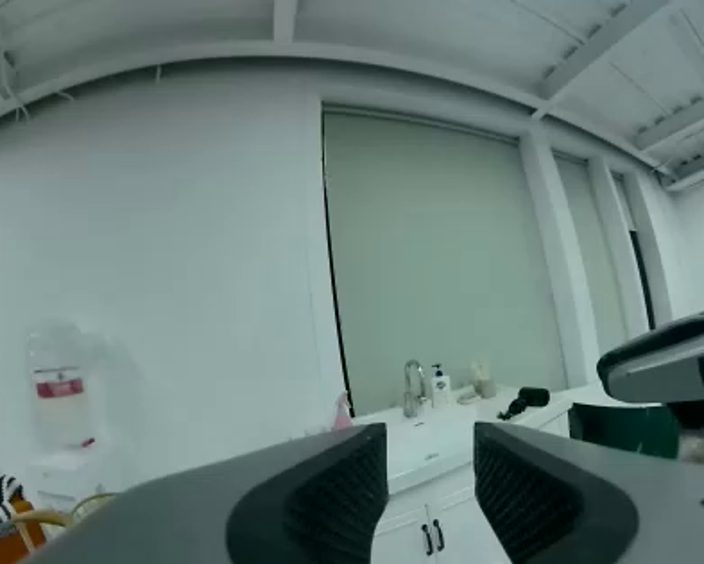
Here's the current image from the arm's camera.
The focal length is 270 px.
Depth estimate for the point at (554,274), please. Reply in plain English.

Depth: 1.65 m.

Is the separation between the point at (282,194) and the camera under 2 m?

yes

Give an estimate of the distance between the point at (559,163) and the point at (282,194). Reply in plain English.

That's roughly 2.51 m.

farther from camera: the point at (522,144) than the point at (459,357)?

yes

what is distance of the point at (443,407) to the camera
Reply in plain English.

Somewhere near 1.14 m.

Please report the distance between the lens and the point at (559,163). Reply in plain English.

About 2.01 m.

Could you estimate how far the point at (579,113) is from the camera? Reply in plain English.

It's roughly 1.72 m from the lens.

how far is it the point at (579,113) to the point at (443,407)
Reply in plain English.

It comes to 2.82 m.

